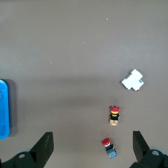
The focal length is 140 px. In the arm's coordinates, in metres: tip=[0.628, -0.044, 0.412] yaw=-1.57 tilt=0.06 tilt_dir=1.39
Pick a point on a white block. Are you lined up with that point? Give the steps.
White block: at (133, 80)
Where the gripper would land: (104, 88)
Gap right in the image ≈ 0.117 m
Gap up in the image ≈ 0.035 m
Image right, in the arm's axes = (cos(yaw), sin(yaw)) = (cos(-1.57), sin(-1.57)) = (0.001, -1.000)
Image up, in the arm's axes = (-sin(yaw), cos(yaw)) = (1.000, 0.001)
Move = gap right × image right + gap up × image up = 0.117 × (0.001, -1.000) + 0.035 × (1.000, 0.001) = (0.035, -0.117) m
Goal = tip + move = (0.628, -0.044) + (0.035, -0.117) = (0.663, -0.161) m
Distance to move = √(0.035² + (-0.117)²) = 0.122 m
Lined up (within 0.02 m)? 0.122 ≥ 0.02, so no
